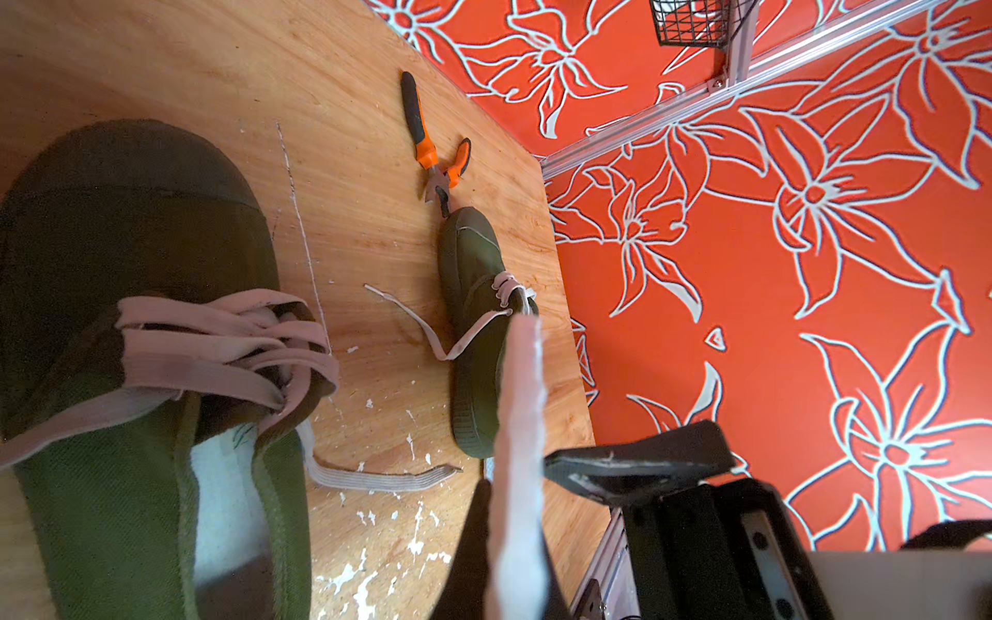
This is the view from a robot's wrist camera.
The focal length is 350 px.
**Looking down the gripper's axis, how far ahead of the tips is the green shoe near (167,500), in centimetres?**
2.7

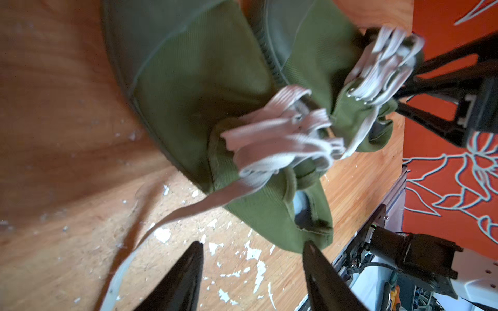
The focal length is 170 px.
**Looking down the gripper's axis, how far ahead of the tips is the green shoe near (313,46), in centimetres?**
12.0

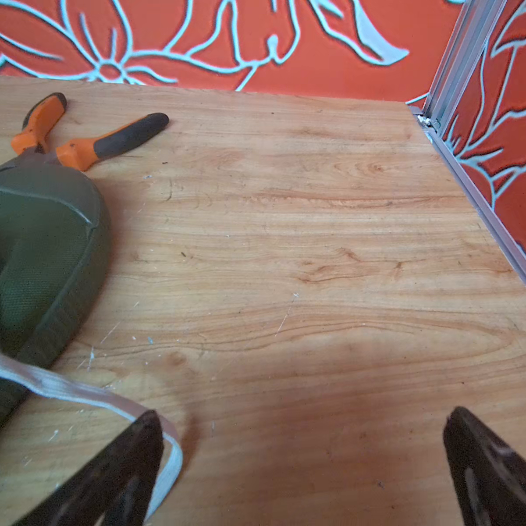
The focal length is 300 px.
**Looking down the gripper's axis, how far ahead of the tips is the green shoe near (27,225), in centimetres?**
9.4

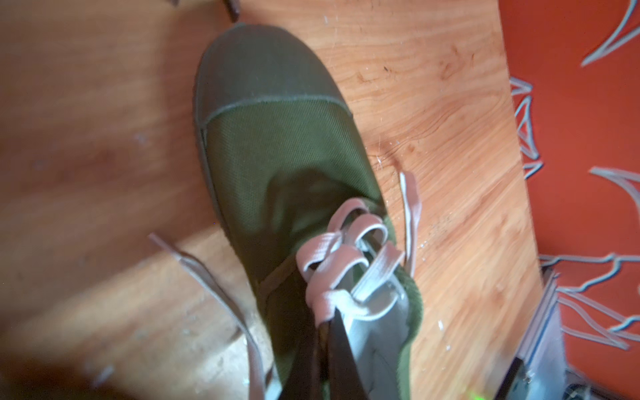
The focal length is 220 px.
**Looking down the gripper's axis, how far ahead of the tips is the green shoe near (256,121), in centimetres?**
5.4

